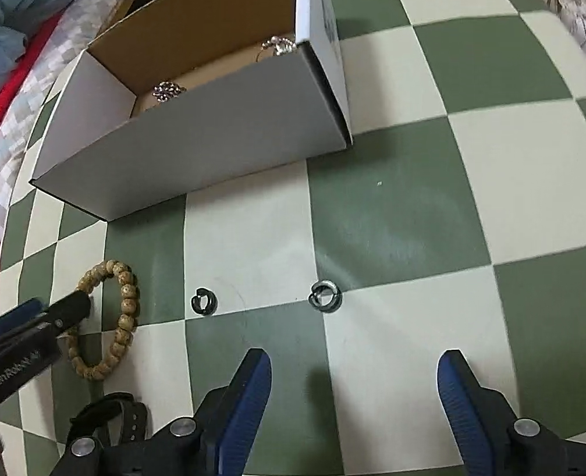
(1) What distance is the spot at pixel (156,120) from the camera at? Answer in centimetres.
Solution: ~14.6 cm
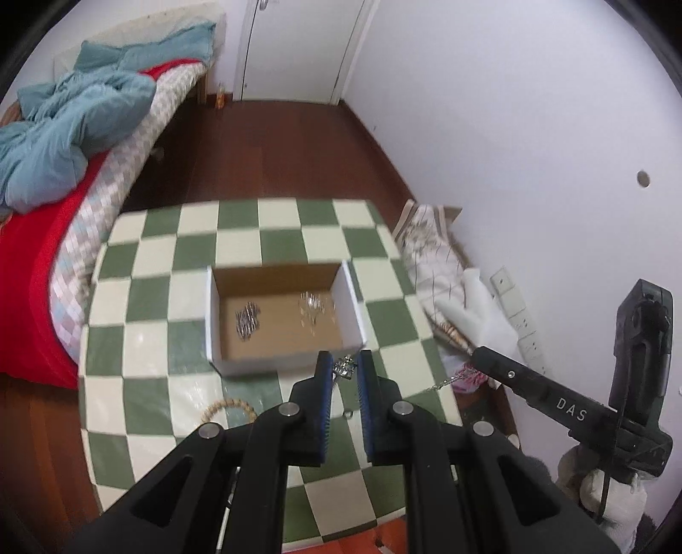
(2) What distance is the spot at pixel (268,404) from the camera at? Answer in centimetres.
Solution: ~29.6 cm
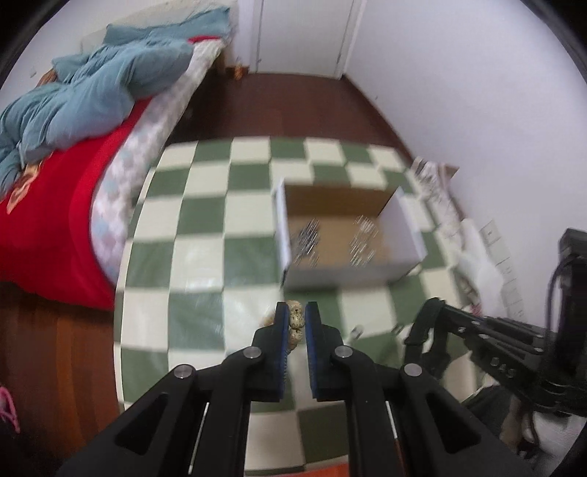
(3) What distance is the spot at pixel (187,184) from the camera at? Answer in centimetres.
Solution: ~34.9 cm
